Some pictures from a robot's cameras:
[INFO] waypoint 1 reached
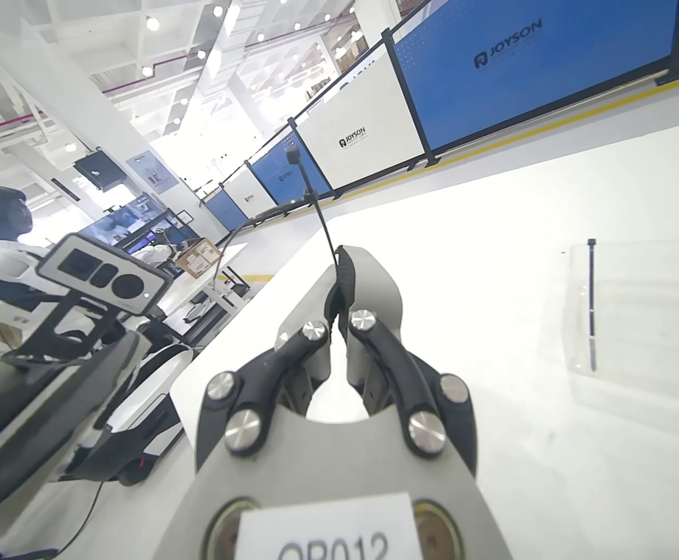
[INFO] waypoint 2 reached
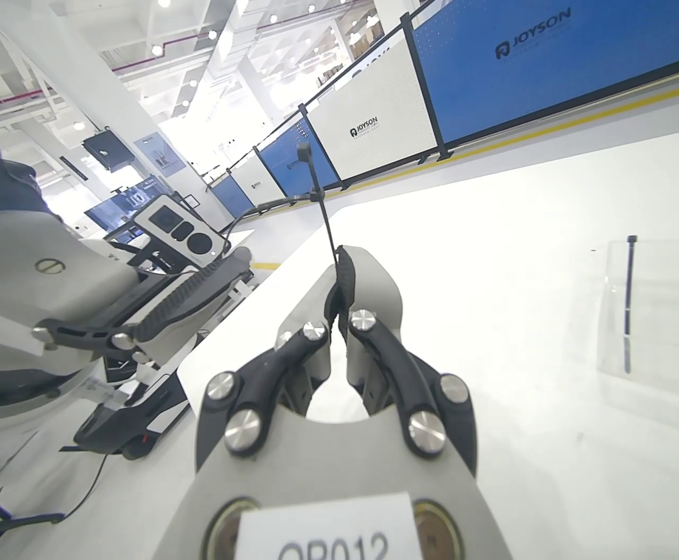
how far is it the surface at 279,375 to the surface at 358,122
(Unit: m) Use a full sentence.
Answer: A string stretched from the surface at 279,375 to the surface at 358,122 would measure 2.85 m.
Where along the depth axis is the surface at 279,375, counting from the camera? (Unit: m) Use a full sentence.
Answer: The camera sees the surface at 279,375 at a depth of 0.07 m.
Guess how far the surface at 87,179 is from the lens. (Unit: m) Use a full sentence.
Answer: From where the picture was taken, the surface at 87,179 is about 3.24 m away.
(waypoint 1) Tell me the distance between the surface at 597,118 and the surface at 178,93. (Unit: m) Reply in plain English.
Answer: Straight-line distance, the surface at 597,118 to the surface at 178,93: 5.64 m.
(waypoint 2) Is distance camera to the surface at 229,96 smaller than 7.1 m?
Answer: Yes
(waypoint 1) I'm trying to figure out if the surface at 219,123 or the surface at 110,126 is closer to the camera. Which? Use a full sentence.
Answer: Depth-wise, of the surface at 219,123 and the surface at 110,126, the nearer is the surface at 110,126.
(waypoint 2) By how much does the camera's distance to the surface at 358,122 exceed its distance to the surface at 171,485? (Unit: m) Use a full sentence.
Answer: The depth of the surface at 358,122 exceeds that of the surface at 171,485 by 1.39 m.
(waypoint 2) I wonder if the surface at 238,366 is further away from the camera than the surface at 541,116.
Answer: No
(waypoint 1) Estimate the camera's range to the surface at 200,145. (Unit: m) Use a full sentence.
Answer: The distance between the camera and the surface at 200,145 comes out to 4.41 m.
